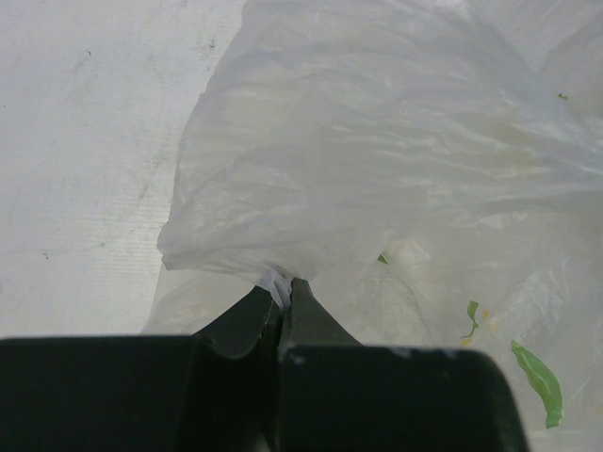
dist the surface at (104, 110) to the surface at (387, 200) (centimetres):
23.0
lens-to-surface at (104, 110) distance (centimetres):
28.8
the surface at (509, 259) distance from the surface at (287, 316) (centimetres):
25.9
nearer of the surface at (287, 316) and the surface at (387, 200):
surface at (287, 316)
the surface at (509, 259) camera distance (centimetres):
29.1
the surface at (404, 299) depth value (centimetres):
29.8
line length the surface at (383, 339) to the surface at (404, 299) (centimetres):
3.6
